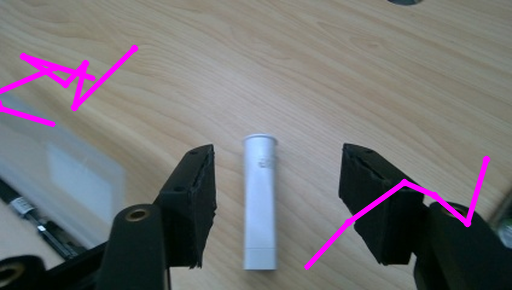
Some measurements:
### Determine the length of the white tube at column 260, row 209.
8.6 centimeters

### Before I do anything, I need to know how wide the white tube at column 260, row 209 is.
1.9 centimeters

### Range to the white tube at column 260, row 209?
16.6 centimeters

